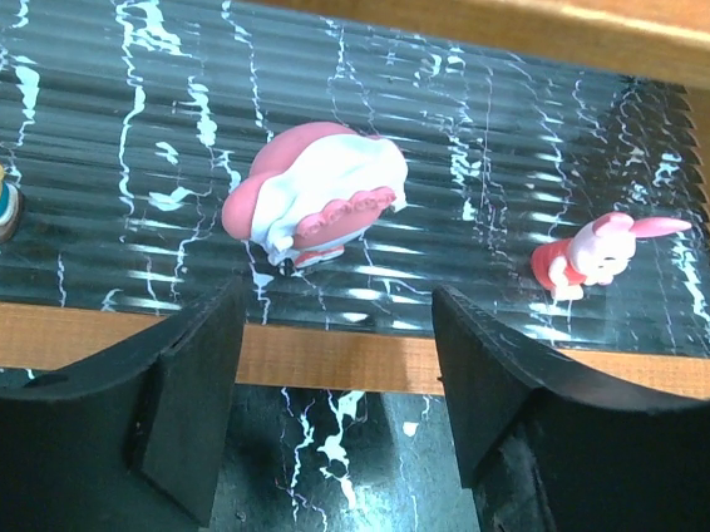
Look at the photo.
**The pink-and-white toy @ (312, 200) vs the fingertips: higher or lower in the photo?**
higher

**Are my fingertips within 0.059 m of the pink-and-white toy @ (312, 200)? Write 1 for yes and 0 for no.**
1

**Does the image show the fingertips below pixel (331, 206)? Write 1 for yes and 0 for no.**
1

